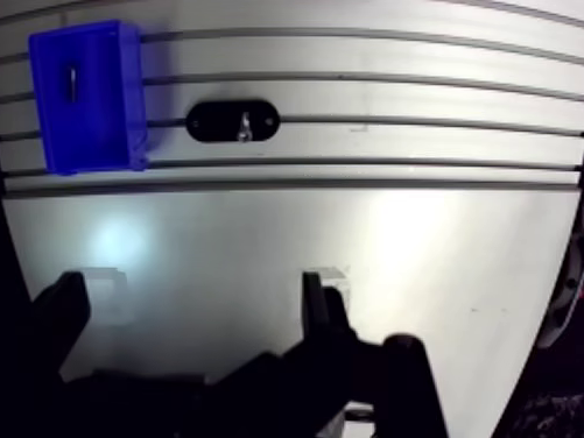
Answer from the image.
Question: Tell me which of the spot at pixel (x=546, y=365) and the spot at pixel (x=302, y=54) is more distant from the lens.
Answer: spot at pixel (x=546, y=365)

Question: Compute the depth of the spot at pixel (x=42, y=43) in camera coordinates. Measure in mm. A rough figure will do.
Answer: 375

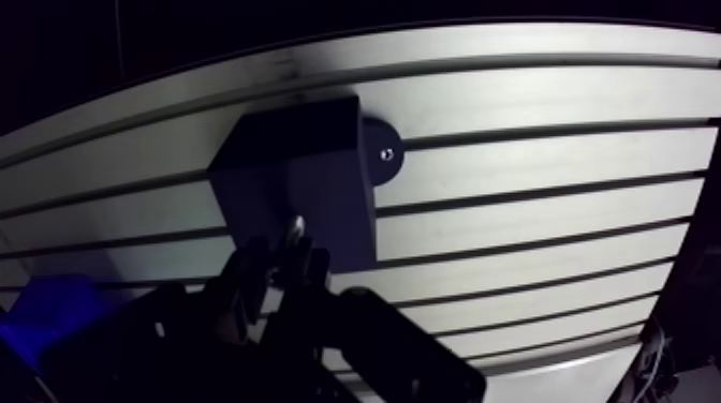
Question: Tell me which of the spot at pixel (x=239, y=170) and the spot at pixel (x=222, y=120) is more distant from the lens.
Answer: spot at pixel (x=222, y=120)

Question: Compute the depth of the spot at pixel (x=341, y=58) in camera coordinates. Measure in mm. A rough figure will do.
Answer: 224

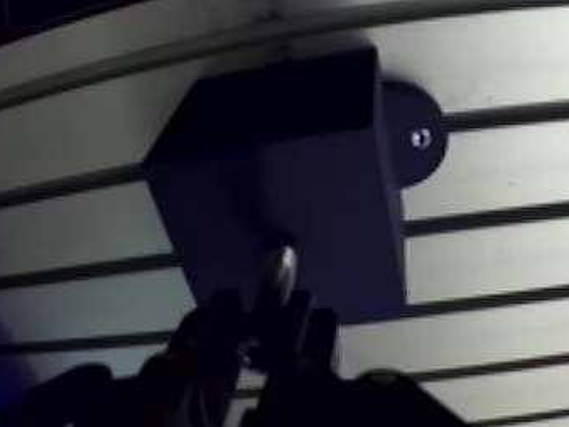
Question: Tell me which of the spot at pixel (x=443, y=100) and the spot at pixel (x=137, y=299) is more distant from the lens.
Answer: spot at pixel (x=137, y=299)

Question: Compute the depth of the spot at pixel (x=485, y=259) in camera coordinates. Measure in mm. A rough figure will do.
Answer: 291

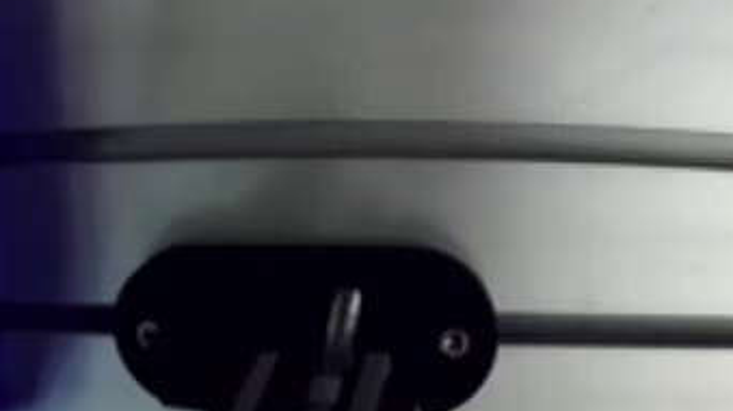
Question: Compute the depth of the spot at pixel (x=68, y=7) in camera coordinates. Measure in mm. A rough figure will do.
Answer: 212

